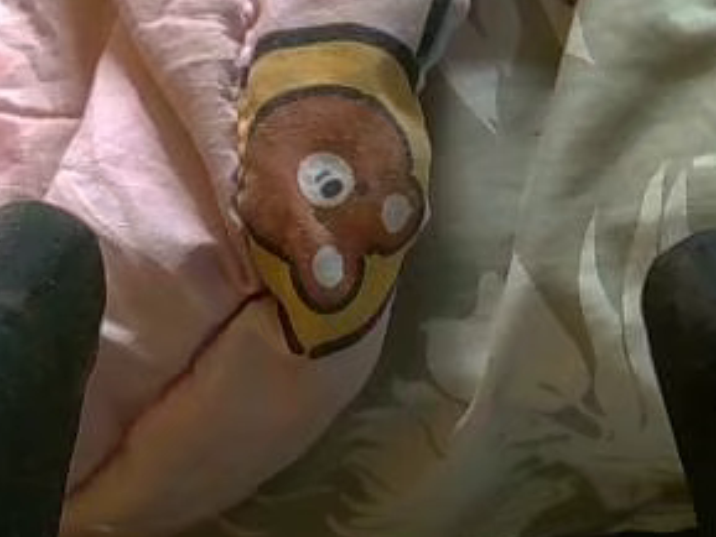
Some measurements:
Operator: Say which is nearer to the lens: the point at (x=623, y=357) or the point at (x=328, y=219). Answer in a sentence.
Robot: That would be the point at (x=328, y=219).
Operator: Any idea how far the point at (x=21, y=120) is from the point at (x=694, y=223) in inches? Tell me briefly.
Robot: approx 7.5 in
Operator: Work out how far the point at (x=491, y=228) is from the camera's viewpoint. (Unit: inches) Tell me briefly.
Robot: Roughly 10.6 in from the viewpoint.
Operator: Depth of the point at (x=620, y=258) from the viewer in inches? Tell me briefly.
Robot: Depth: 10.3 in.
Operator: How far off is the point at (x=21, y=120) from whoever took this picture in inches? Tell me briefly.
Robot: Approximately 11.2 in.
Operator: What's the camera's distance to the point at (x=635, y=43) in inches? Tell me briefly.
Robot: Depth: 10.5 in.
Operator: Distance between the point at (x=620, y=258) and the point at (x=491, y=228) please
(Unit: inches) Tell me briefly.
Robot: Around 1.3 in, point to point.
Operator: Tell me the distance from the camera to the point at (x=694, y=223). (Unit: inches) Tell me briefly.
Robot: Maybe 10.2 in.
